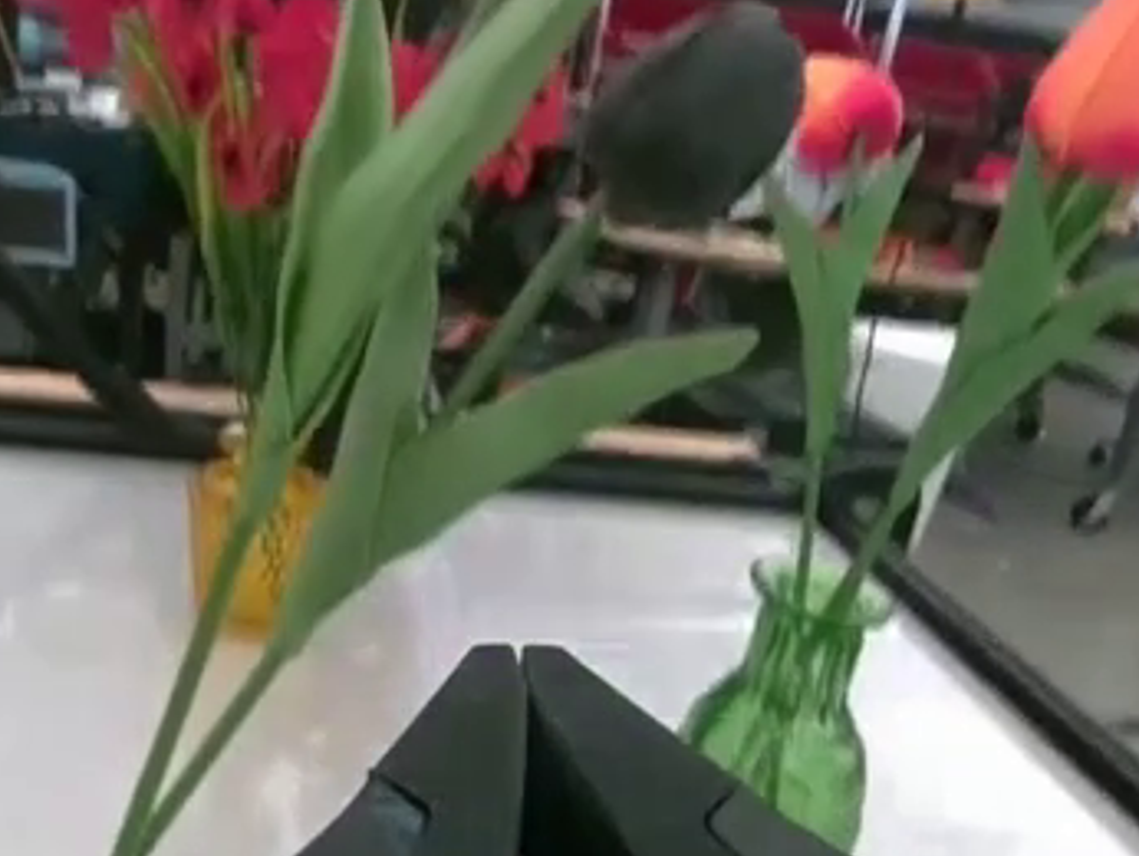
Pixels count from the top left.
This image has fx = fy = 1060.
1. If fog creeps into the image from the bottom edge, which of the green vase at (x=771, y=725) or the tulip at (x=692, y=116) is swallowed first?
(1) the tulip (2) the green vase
(2) the green vase
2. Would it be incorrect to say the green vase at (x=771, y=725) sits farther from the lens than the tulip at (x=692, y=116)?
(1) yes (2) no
(2) no
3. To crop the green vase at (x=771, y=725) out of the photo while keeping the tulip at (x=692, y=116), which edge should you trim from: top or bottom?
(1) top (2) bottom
(2) bottom
